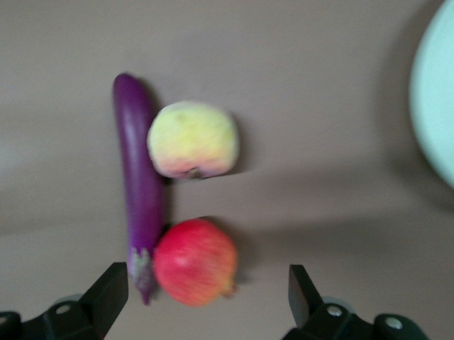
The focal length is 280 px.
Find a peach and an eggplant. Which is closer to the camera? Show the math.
Peach: pixel (193, 142), depth: about 22.0 cm
Eggplant: pixel (136, 111), depth: about 25.4 cm
Compare the depths: 22.0 < 25.4
Closer: peach
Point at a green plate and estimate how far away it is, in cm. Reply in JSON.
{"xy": [433, 72], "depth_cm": 23.5}
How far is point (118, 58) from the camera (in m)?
0.297
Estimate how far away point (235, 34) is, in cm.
27.6
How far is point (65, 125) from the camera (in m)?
0.314
